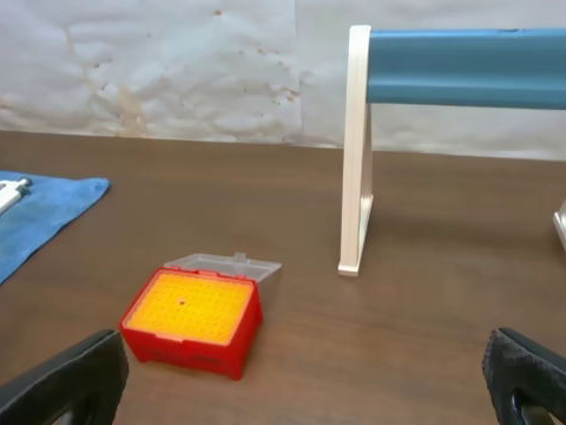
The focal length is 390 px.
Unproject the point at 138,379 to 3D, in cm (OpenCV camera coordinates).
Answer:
(-15.0, 17.4, 40.8)

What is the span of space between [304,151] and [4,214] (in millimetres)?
545

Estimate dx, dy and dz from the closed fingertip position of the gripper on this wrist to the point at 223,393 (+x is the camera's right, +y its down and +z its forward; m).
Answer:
(-0.065, 0.149, 0.286)

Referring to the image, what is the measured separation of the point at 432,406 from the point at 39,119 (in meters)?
1.040

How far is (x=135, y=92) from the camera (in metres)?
0.843

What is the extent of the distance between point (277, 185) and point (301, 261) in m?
0.195

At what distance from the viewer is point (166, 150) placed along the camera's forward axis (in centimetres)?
83.3

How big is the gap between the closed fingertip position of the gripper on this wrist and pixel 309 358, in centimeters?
33.1

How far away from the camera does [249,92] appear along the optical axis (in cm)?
76.2

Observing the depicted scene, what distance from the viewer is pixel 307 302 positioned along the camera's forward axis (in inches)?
18.35

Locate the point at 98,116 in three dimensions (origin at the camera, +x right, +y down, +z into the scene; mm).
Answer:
(-422, -221, 908)

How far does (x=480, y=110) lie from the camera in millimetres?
654

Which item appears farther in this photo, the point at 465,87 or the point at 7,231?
the point at 7,231

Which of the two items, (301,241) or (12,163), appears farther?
(12,163)

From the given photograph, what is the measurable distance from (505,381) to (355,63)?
1.171ft

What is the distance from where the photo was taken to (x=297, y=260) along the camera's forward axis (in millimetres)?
527

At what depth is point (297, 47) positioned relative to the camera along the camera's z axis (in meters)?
0.687

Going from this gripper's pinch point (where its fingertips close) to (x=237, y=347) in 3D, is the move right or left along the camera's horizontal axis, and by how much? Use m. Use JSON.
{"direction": "left", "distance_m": 0.050}

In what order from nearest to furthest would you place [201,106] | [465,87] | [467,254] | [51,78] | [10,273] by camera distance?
[465,87] → [467,254] → [10,273] → [201,106] → [51,78]

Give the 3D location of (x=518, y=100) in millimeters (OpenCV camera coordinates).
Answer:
(225, -107, 356)

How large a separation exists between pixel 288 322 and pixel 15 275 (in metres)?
0.402

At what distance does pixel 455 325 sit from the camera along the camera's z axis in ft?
1.366

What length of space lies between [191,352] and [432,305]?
272mm

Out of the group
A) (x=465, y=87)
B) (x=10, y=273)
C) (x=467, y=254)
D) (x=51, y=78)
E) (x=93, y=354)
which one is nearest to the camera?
(x=93, y=354)

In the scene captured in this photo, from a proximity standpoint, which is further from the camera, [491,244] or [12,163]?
[12,163]

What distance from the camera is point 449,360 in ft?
1.261

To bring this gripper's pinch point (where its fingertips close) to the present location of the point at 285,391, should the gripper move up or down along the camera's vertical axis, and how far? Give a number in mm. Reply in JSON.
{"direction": "down", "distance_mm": 145}
